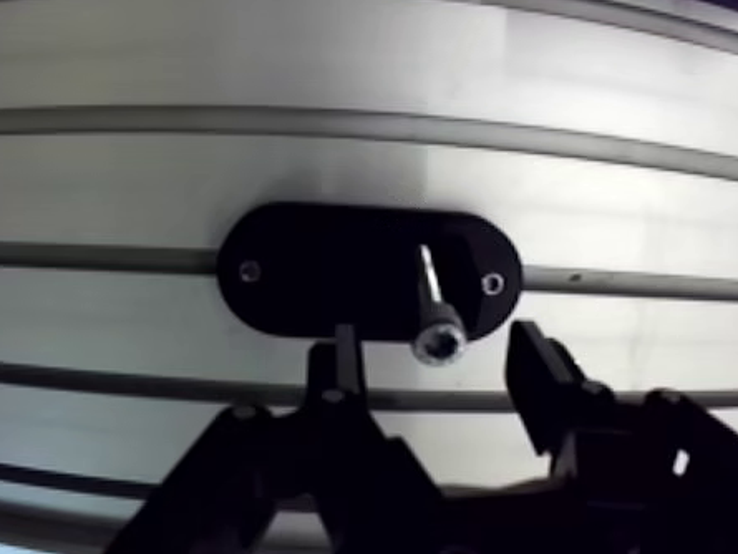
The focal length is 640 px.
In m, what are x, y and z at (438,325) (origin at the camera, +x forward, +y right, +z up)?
(0.172, 0.019, -0.013)

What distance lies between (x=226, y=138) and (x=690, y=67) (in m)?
0.17

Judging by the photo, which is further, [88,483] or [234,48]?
[88,483]

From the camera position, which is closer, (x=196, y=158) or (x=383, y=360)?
(x=196, y=158)

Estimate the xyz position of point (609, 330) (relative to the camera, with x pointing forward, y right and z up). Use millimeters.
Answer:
(236, 94, -21)

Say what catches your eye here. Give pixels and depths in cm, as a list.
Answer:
- flat black oval plate (322, 266): 20.9 cm
- slotted aluminium table (40, 68): 19.3 cm

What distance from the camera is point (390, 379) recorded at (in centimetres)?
23.5

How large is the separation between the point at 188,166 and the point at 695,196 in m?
0.19

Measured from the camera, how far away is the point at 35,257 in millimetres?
216

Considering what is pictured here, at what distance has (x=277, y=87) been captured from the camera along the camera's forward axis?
20.2 centimetres

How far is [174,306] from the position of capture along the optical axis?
0.725ft

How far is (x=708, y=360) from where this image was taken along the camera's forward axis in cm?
24.4

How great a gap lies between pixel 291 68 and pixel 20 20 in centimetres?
10.0

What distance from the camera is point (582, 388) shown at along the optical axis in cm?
13.8

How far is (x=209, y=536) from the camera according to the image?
0.10 m

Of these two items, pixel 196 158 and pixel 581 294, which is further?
pixel 581 294

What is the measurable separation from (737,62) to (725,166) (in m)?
0.04

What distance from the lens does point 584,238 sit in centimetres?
22.5
